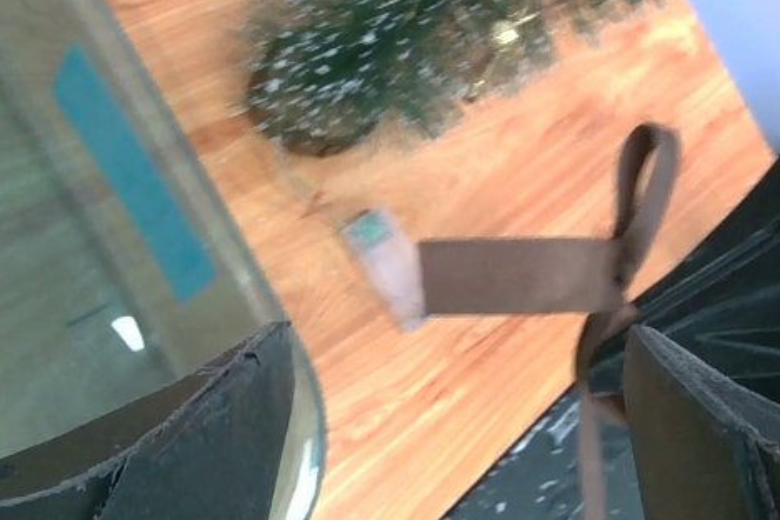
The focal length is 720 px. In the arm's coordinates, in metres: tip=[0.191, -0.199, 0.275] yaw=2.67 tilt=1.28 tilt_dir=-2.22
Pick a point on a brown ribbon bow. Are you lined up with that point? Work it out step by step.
Brown ribbon bow: at (487, 277)
Spot straight below the gripper: (176, 434)
Offset right in the image ≈ 0.020 m
Offset up in the image ≈ 0.020 m
Image right, in the arm's axes = (cos(yaw), sin(yaw)) = (cos(2.67), sin(2.67)) = (-0.891, 0.454)
Image up, in the arm's axes = (-sin(yaw), cos(yaw)) = (-0.454, -0.891)
Move = offset right × image right + offset up × image up = 0.020 × (-0.891, 0.454) + 0.020 × (-0.454, -0.891) = (-0.027, -0.009) m
Target = tip + move = (0.191, -0.199) + (-0.027, -0.009) = (0.164, -0.208) m
Length of the move = √((-0.027)² + (-0.009)²) = 0.028 m
Lined up (within 0.02 m)? 0.028 ≥ 0.02, so no
